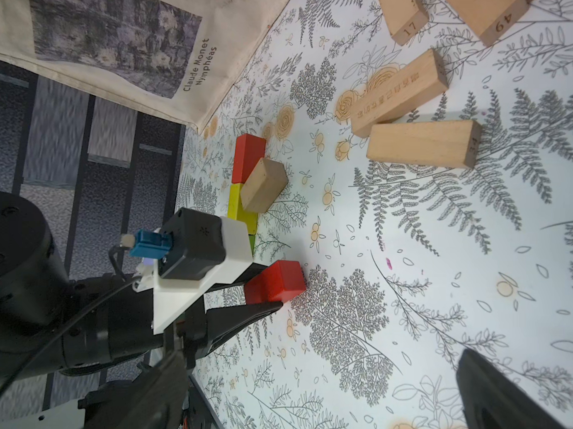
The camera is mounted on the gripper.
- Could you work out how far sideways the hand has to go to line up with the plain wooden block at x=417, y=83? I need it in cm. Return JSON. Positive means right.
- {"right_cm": 6.6}
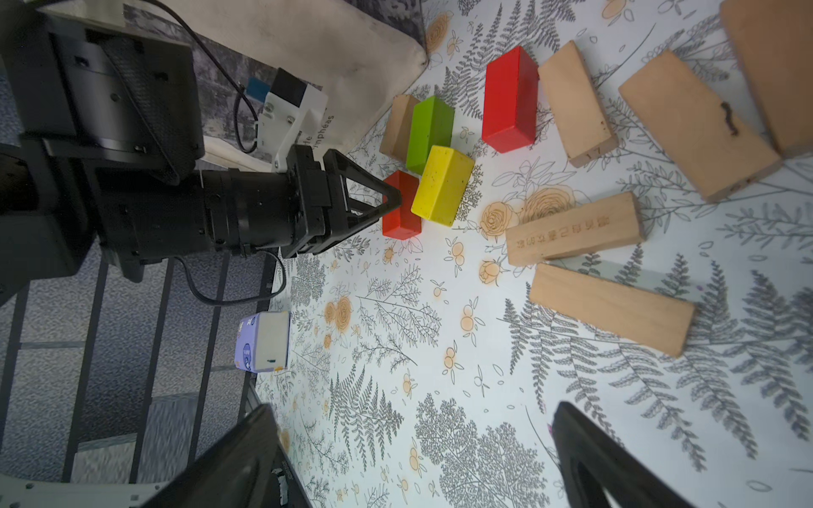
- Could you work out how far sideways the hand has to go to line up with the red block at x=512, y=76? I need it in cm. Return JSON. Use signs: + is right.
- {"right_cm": 7.0}
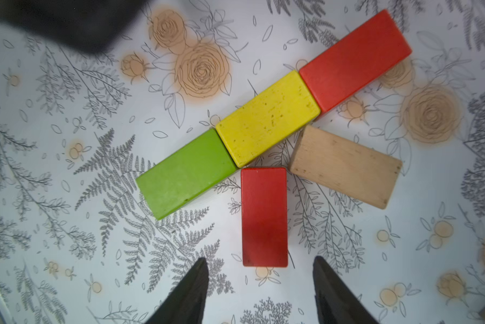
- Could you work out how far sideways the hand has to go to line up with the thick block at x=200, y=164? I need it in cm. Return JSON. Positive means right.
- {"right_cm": -3.7}
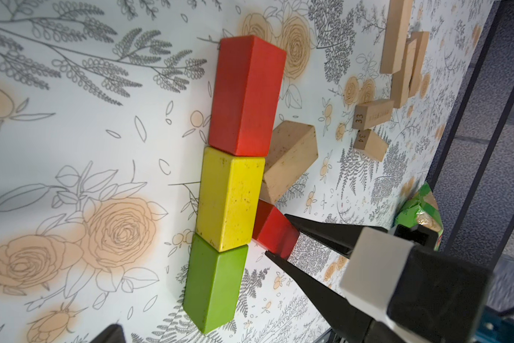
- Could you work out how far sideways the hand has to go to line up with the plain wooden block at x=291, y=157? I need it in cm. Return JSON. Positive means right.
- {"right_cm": 3.6}
